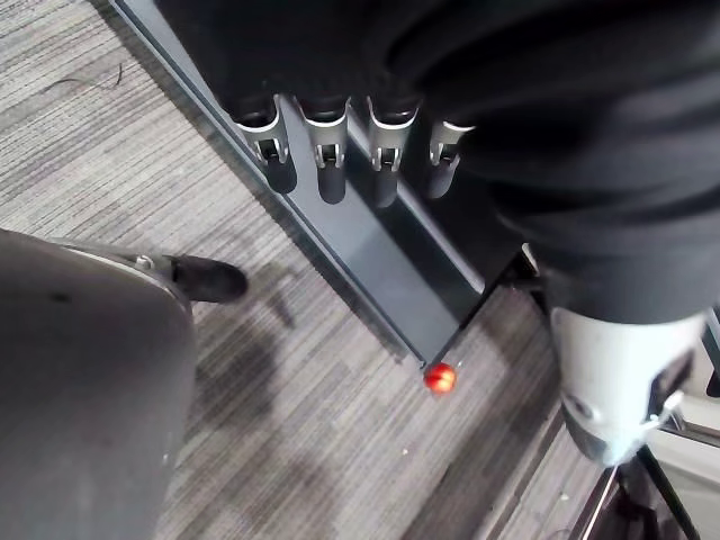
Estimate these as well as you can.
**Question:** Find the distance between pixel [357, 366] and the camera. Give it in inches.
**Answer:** 25.7 in.

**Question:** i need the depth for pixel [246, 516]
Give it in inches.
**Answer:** 22.1 in.

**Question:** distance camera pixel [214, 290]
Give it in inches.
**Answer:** 20.2 in.

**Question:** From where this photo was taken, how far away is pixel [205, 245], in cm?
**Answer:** 55.5 cm.

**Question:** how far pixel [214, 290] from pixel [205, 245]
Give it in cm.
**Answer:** 9.0 cm.

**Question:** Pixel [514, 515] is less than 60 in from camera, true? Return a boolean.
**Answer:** True

